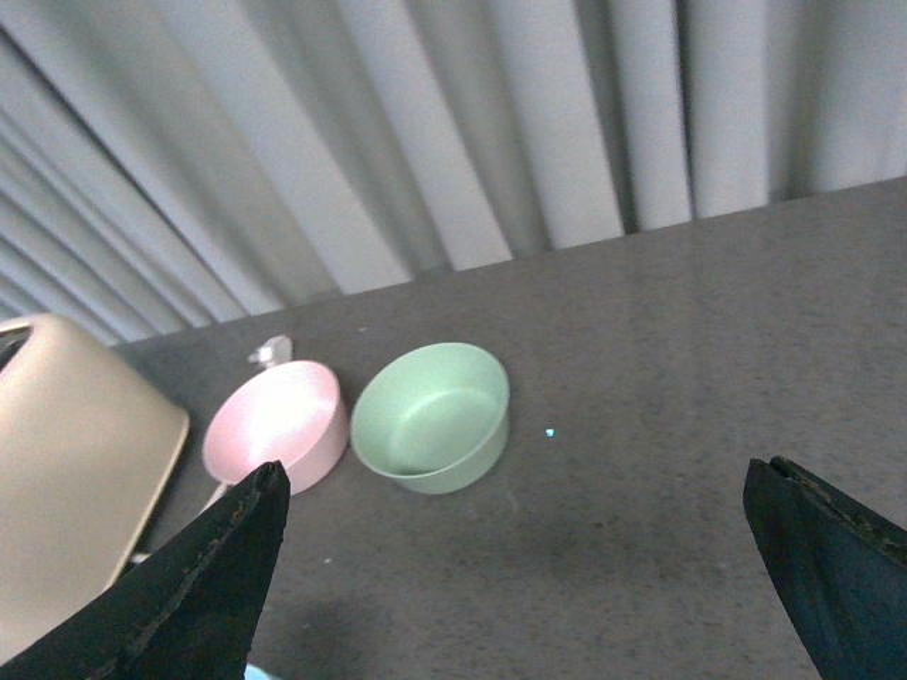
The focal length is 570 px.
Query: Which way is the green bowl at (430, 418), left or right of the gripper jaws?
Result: left
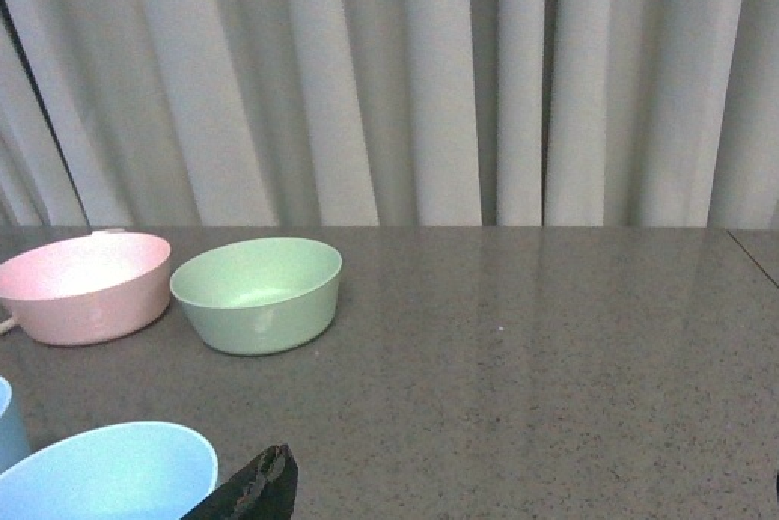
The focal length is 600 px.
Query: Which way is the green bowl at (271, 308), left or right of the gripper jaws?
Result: left
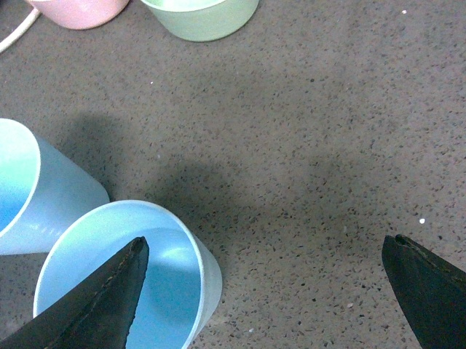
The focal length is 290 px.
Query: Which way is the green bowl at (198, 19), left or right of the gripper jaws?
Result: left
